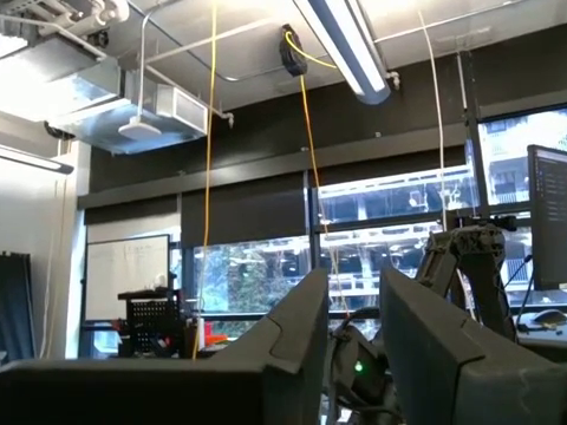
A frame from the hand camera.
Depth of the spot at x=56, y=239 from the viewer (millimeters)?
4020 millimeters
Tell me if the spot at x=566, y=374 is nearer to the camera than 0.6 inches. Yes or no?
no
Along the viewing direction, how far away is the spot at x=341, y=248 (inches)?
125.4 inches
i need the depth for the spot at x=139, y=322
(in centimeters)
240.0 centimeters
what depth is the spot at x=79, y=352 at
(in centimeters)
389.0 centimeters
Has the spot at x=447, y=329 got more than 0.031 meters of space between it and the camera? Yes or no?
yes
